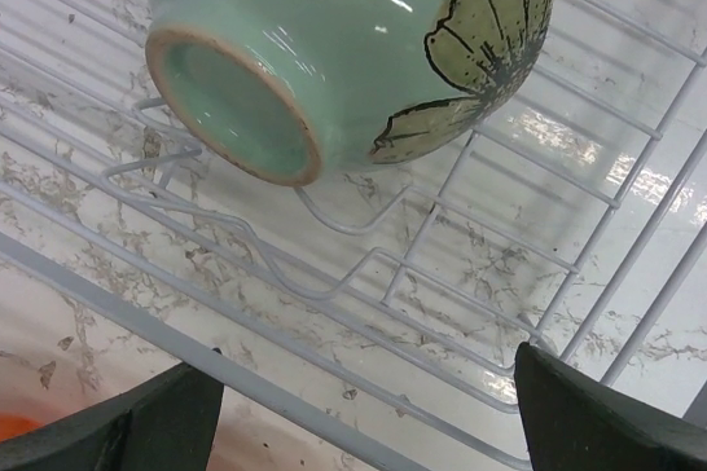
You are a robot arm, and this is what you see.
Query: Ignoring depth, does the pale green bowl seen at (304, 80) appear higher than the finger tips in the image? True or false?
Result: true
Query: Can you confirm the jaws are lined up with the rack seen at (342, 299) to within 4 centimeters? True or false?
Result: false
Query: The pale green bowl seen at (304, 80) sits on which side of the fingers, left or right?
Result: left
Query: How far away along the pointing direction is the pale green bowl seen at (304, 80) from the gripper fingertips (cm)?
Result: 2.1
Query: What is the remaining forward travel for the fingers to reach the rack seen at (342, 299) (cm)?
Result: 7.0
